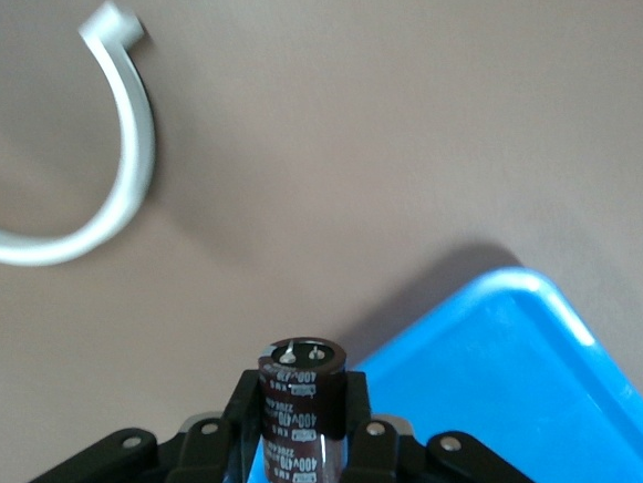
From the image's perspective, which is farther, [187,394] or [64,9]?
[187,394]

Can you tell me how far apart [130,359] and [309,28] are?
0.845 feet

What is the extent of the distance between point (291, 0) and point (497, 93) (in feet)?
0.437

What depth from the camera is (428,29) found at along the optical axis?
0.249 metres

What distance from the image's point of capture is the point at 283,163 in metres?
0.273

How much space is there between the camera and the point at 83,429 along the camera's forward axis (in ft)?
1.092

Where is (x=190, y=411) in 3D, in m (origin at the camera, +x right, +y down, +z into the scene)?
(-0.100, 0.130, 0.325)

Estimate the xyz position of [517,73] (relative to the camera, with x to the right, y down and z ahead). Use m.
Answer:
(0.117, -0.100, 0.253)

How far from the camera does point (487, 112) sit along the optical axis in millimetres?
260

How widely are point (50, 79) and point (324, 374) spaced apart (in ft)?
0.832

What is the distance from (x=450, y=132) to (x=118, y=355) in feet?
0.912

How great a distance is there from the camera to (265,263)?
29.1 cm

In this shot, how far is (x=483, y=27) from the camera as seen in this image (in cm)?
24.7

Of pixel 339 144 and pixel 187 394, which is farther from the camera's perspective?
pixel 187 394

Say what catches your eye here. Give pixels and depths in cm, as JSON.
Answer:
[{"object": "white curved clip", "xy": [117, 189], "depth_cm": 25.7}, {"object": "electrolytic capacitor", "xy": [301, 422], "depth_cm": 13.6}]

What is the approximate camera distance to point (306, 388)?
133 mm

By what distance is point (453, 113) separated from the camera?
0.261 m

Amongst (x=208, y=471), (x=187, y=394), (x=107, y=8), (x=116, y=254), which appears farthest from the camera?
(x=187, y=394)
